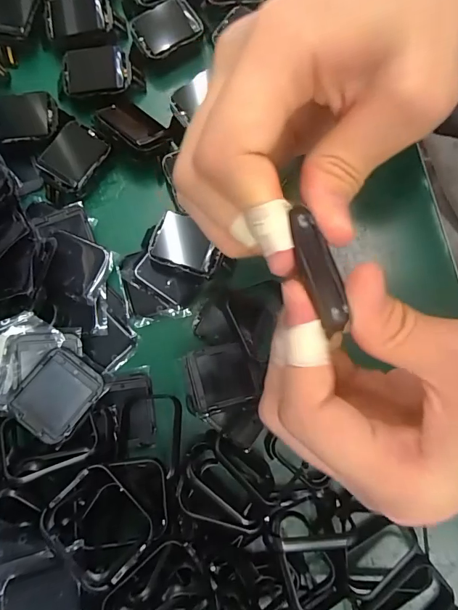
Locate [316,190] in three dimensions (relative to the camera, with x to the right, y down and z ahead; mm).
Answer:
(28, -37, 131)

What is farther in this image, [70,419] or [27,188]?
[27,188]

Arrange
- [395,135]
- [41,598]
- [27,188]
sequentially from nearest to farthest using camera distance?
1. [395,135]
2. [41,598]
3. [27,188]

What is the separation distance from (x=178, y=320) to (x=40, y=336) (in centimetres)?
7.3

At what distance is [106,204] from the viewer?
0.245m

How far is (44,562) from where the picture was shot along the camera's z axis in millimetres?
167

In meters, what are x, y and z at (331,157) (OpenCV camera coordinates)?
(0.033, -0.048, 0.132)

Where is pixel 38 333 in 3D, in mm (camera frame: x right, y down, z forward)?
(-98, 14, 204)

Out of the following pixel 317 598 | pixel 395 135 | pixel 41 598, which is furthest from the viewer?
pixel 317 598

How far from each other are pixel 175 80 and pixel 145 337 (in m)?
0.173

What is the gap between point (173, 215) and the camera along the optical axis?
227mm

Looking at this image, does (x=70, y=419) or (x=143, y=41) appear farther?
(x=143, y=41)

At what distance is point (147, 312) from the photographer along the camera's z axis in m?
0.231

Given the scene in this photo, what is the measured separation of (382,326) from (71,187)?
186 millimetres

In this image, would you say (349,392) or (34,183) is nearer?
(349,392)

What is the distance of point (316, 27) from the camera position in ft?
0.365

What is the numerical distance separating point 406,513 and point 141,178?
0.217m

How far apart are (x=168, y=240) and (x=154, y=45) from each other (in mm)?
126

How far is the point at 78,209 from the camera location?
9.31 inches

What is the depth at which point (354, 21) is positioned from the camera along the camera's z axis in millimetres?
112

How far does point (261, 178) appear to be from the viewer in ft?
0.394

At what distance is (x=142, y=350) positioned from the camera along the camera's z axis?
22.7 centimetres

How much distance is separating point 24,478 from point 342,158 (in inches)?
7.20
